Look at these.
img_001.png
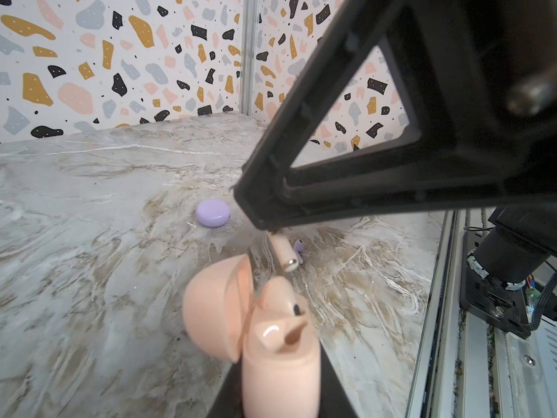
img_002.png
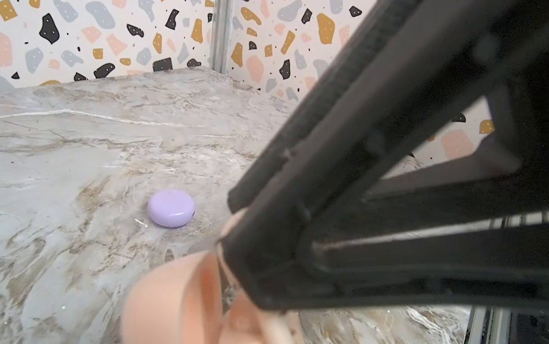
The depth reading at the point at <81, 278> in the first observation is 24.4 cm.
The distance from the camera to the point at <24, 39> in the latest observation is 55.6 cm.
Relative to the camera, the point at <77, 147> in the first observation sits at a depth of 46.5 cm.
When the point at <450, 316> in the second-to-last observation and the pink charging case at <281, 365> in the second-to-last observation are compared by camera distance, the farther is the point at <450, 316> in the second-to-last observation.
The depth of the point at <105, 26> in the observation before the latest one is 50.9 cm.
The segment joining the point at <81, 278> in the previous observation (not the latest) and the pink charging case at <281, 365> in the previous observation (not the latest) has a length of 28.2 cm.
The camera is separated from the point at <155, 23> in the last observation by 75.0 cm.
